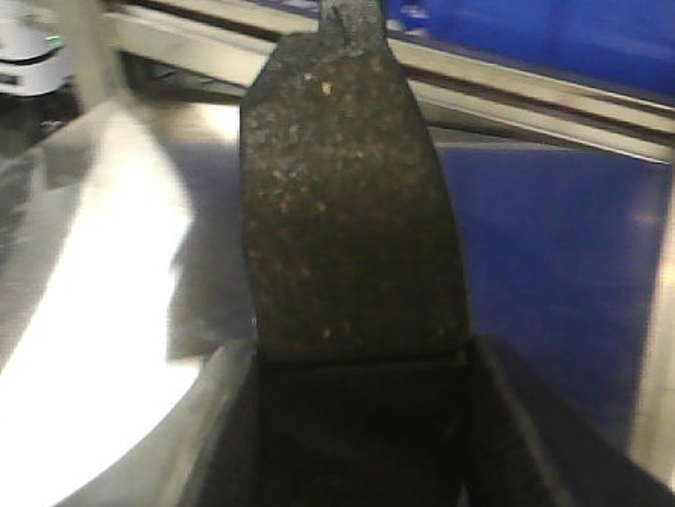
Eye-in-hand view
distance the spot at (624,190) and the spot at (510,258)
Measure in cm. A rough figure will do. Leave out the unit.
13
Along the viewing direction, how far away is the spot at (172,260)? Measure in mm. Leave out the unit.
525
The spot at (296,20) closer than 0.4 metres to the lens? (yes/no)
No.
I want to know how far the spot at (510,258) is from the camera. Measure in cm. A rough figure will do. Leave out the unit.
51
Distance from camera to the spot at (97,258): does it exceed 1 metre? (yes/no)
No.
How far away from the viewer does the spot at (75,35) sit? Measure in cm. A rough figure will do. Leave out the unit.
78
